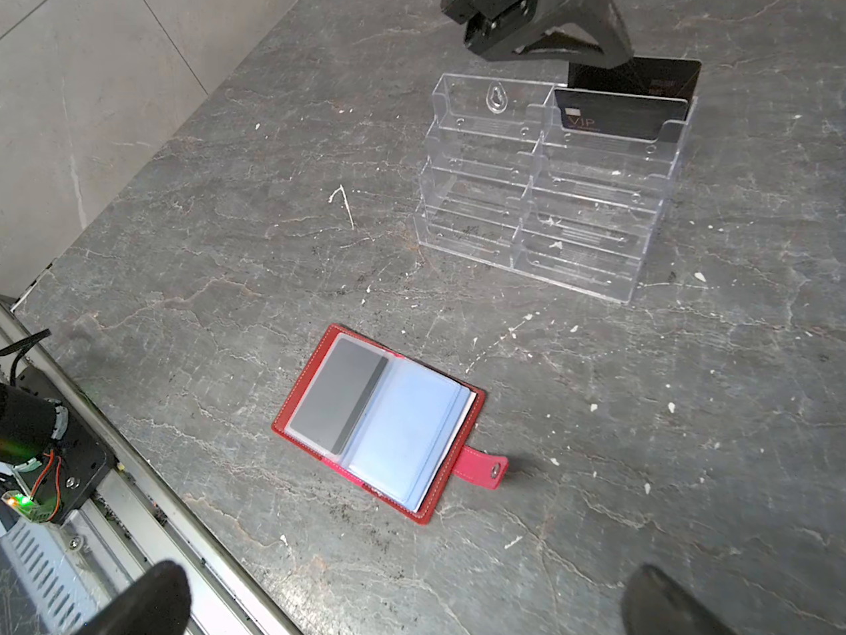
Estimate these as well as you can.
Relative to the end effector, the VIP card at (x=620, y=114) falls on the right.
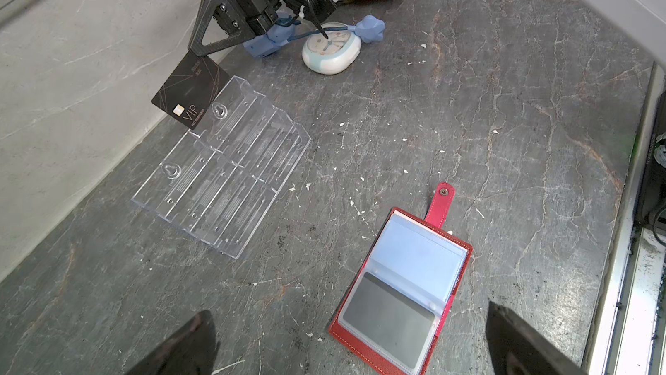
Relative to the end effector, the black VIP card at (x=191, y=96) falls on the left.
